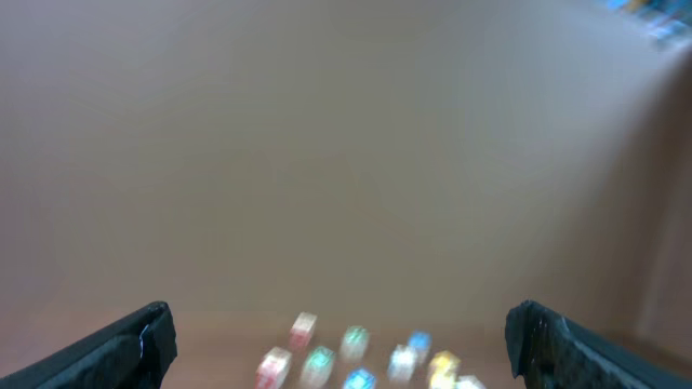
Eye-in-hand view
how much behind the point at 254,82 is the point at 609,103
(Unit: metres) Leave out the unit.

0.176

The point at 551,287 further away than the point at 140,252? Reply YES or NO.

YES.

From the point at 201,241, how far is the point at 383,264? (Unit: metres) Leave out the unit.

0.334

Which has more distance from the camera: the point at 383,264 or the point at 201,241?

point at 383,264

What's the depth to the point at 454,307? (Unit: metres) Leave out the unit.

0.743

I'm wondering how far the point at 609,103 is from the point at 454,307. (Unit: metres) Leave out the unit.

0.553

